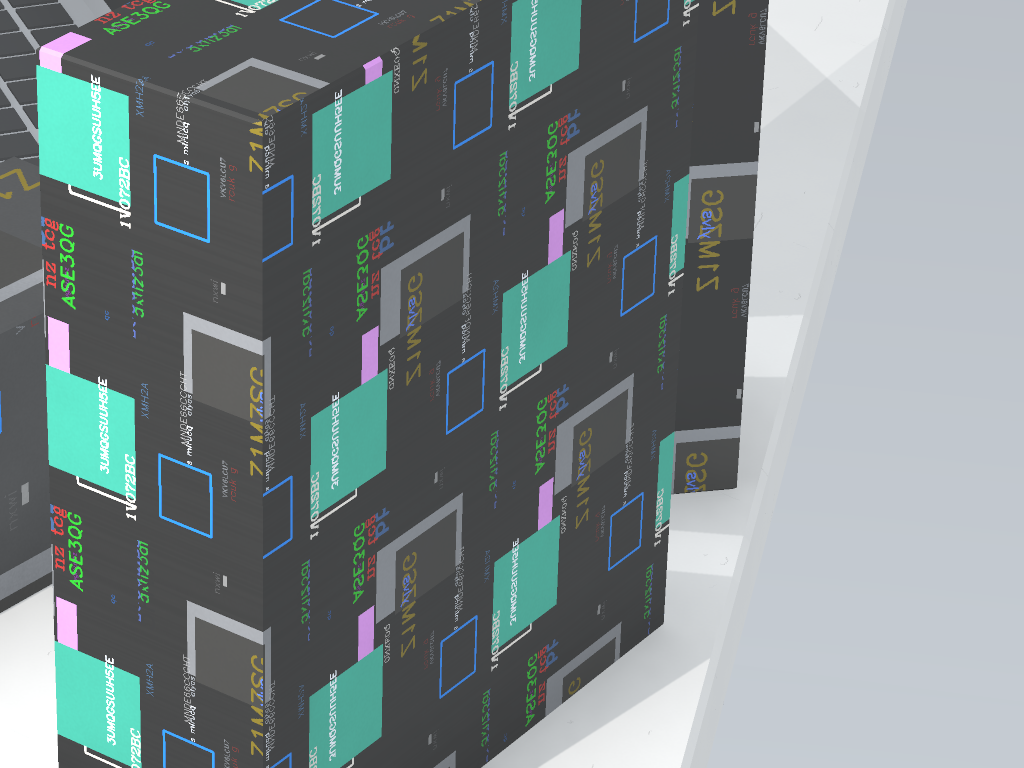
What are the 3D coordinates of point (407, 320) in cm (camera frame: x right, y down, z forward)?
(-2.4, -1.4, 90.6)

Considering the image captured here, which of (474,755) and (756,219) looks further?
(756,219)

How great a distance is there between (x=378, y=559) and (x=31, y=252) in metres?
0.179

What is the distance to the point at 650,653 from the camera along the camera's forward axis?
1051mm

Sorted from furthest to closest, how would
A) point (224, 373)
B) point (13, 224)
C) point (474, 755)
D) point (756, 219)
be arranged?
point (756, 219), point (13, 224), point (474, 755), point (224, 373)

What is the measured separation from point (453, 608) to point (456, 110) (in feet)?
0.441

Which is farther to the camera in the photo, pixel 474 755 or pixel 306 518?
pixel 474 755

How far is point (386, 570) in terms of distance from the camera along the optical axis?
36.70 inches

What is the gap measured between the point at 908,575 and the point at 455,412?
6.166 ft

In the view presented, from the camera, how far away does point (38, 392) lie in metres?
1.039

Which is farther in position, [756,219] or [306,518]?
[756,219]

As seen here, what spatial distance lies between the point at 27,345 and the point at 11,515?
4.8 cm

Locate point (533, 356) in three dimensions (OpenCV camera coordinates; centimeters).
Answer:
(0.5, -0.7, 95.9)

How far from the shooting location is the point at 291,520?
0.891 metres

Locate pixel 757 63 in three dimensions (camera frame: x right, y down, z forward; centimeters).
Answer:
(6.5, -8.5, 106.1)

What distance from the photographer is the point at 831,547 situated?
9.248 ft

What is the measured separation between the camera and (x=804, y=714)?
2633 mm

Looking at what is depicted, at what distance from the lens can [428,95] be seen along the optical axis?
88.4 centimetres

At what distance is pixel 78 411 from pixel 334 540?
0.213 feet

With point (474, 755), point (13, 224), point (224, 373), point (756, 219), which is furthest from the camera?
point (756, 219)

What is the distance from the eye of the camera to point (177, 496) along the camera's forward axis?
894 millimetres

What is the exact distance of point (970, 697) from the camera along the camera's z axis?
265.7 cm

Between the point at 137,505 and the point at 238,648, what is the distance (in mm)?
40
